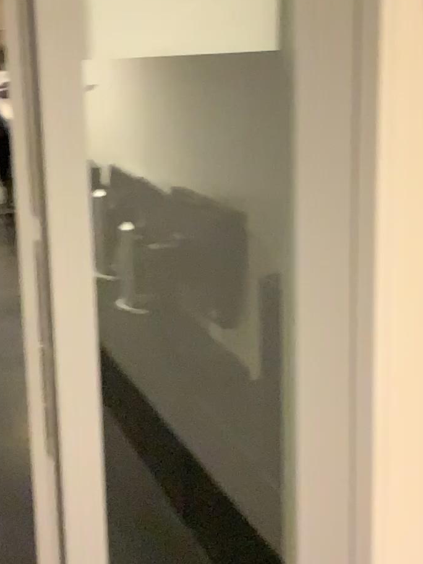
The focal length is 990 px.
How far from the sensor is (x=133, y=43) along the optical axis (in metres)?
1.35

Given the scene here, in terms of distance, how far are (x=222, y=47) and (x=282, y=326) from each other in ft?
1.43

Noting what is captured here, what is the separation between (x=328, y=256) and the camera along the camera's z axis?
1524mm

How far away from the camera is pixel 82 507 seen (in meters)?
1.43

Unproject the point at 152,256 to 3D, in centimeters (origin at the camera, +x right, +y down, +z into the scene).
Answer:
(-18, -8, 298)

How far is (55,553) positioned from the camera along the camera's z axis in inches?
58.8

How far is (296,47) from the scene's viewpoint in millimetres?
1422

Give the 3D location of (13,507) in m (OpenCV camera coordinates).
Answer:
(-0.61, 0.69, 3.08)

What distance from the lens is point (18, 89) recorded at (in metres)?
1.30

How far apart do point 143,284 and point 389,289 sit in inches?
60.6

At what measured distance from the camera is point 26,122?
1.30m

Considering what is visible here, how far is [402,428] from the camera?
63.2 inches

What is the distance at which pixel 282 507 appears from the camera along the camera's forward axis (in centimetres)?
158

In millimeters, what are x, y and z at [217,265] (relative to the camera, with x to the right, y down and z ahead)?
(16, -46, 2791)
